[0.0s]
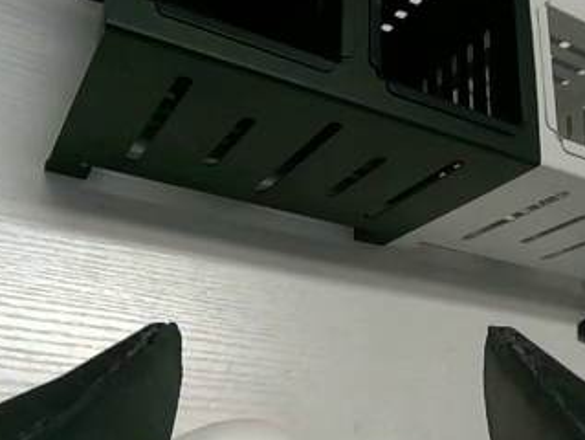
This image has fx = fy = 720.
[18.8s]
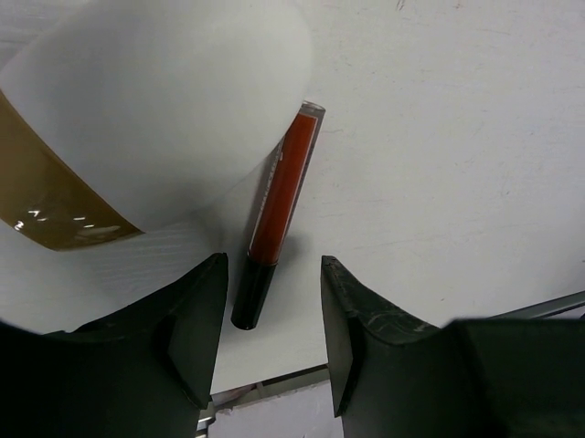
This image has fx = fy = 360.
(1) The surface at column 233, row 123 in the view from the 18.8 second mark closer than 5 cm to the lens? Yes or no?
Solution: no
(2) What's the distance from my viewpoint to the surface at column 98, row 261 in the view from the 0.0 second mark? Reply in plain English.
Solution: Roughly 34.6 cm from the viewpoint.
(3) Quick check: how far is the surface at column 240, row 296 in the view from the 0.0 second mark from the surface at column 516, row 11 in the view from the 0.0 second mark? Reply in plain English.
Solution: About 19.3 cm apart.
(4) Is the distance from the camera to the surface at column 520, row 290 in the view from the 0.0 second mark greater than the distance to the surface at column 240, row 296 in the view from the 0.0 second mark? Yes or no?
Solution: yes
